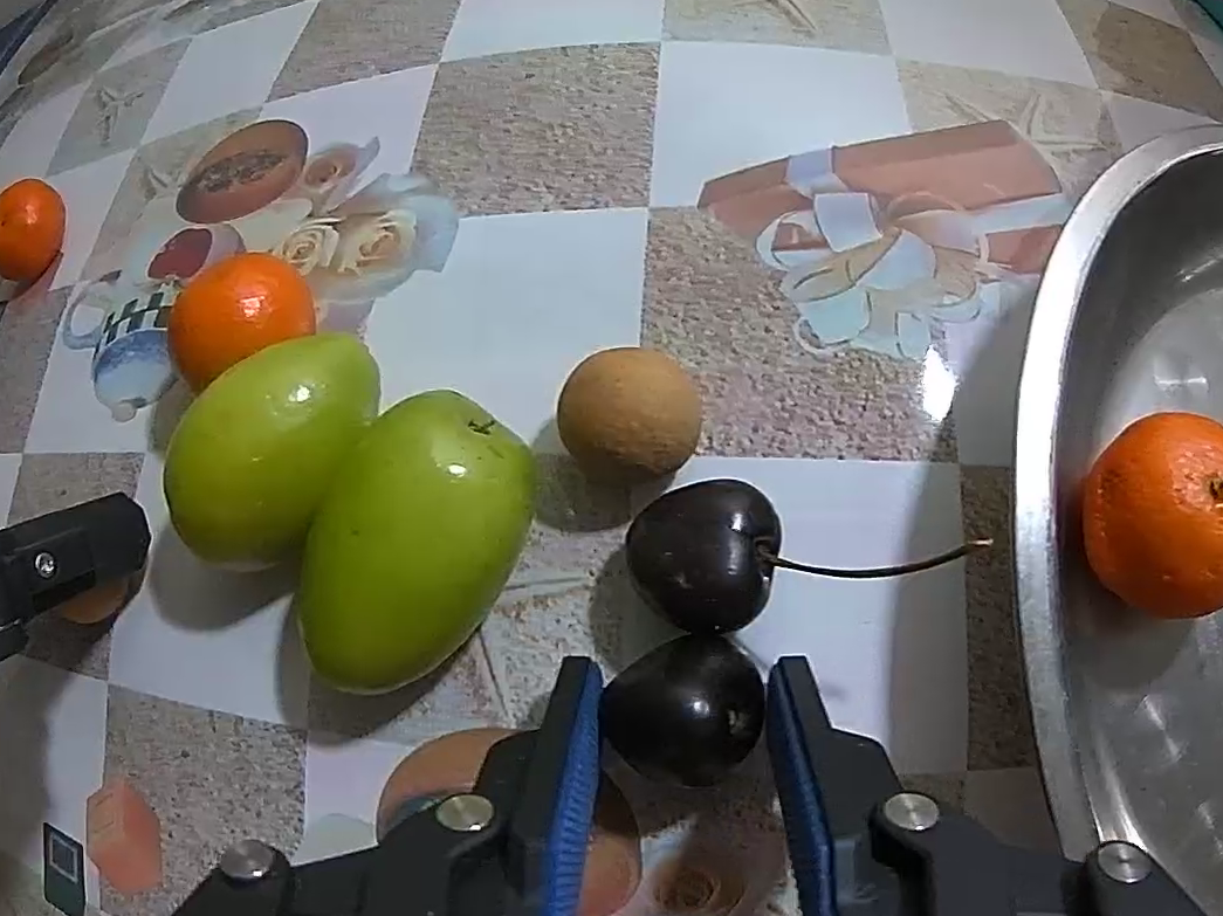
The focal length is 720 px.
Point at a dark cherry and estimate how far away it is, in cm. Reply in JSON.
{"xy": [702, 537], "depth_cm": 11.8}
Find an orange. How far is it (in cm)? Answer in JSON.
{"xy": [1177, 505], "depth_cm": 10.2}
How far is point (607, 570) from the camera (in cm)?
13.7
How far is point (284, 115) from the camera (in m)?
0.181
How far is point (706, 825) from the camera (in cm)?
12.2
